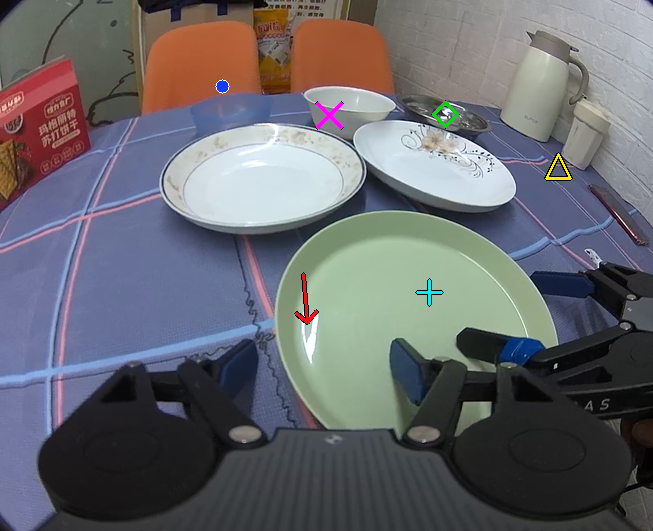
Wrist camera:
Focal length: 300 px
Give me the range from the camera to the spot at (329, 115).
The depth is 31.0 cm.
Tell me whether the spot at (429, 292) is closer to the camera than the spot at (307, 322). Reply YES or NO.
NO
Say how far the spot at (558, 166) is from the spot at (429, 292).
Somewhere around 48.0 cm.
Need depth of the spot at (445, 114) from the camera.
That's 40.2 cm.
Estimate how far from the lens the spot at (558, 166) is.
Estimated at 43.7 cm.
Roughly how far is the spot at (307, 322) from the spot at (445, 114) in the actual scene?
Looks like 40.0 cm.
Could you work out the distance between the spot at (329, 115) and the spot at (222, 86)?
Roughly 62.4 cm.
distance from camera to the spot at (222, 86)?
71.2 cm.
